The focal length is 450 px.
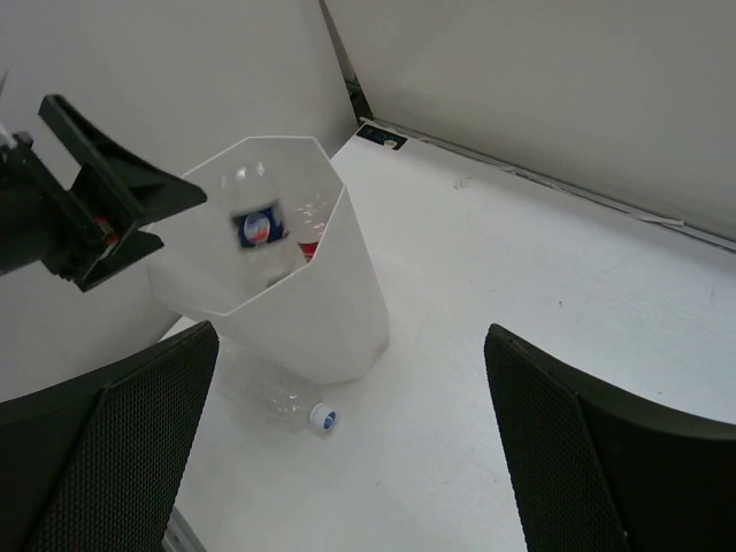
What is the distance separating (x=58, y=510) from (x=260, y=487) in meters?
0.570

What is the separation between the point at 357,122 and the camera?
0.955 meters

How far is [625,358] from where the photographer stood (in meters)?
0.537

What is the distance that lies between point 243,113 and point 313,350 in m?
0.454

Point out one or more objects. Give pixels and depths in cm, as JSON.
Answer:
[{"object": "bin", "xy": [300, 312], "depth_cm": 42.4}]

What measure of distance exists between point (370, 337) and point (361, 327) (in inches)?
1.68

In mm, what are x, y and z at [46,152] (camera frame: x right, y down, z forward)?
(-406, -165, 562)

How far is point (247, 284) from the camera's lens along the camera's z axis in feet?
1.943

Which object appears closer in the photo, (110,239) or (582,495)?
(582,495)

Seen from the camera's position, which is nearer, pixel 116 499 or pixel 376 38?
pixel 116 499

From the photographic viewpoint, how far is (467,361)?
59.4 centimetres

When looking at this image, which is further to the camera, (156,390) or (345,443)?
(345,443)

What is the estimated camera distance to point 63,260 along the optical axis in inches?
12.88

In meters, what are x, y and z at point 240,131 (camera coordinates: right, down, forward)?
(-0.214, -0.254, 0.754)

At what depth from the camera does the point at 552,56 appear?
0.538 meters

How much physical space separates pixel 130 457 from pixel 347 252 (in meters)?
0.357

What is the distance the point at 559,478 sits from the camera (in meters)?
0.091

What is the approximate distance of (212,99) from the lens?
27.14 inches
